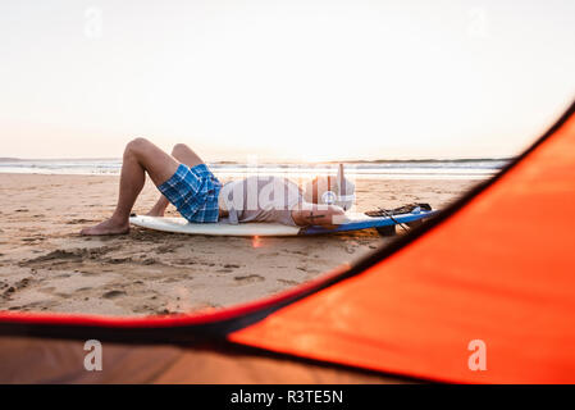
| dist the blue plaid swim shorts at pixel <194, 192> to the spot at pixel <406, 259> | 6 feet. |
| closer to camera (the spot at pixel <487, 294> vs the man lying on surfboard at pixel <219, 197>) | The spot at pixel <487, 294>. |
| distance between the spot at pixel <503, 219> and the man lying on surfboard at pixel <219, 197> | 7 feet. |
| the blue plaid swim shorts depth | 9 feet. |
